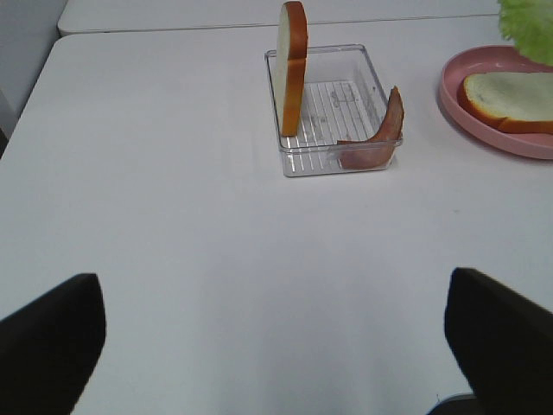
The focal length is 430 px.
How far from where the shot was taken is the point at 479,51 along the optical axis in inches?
23.78

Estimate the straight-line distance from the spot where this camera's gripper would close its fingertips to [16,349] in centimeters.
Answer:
6.3

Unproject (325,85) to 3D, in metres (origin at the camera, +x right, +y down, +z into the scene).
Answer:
(0.071, -0.145, 0.600)

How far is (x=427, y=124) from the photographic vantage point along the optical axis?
1.791 ft

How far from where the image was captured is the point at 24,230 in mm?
439

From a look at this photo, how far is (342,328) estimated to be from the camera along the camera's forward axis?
0.37 metres

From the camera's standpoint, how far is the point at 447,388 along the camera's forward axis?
0.34 m

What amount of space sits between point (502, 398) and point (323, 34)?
2.163 ft

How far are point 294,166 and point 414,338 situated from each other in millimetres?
220

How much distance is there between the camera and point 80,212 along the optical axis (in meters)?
0.46

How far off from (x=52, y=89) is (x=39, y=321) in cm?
58.7

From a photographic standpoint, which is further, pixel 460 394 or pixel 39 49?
pixel 39 49

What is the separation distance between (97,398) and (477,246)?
1.204ft

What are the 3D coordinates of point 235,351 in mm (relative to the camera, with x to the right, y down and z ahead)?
(-33, 136, 359)

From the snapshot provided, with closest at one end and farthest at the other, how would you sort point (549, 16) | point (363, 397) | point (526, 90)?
1. point (363, 397)
2. point (549, 16)
3. point (526, 90)

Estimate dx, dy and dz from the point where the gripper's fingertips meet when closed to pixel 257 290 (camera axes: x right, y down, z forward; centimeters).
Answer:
(-1.6, 6.3, 27.4)

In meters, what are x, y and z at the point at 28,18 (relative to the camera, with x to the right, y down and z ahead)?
(-0.346, -0.239, 0.604)

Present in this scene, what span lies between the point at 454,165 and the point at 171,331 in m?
0.36

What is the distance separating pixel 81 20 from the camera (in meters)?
0.71

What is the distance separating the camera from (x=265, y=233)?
1.433ft

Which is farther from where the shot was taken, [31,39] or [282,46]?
[31,39]

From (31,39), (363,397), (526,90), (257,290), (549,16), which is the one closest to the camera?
(363,397)

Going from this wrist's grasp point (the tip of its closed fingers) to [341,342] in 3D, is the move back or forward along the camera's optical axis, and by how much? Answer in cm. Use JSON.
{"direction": "forward", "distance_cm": 24.3}

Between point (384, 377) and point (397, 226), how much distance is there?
0.15m

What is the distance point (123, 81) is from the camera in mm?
604

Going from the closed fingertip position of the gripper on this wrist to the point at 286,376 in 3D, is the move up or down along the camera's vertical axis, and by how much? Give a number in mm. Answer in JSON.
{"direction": "down", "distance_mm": 120}
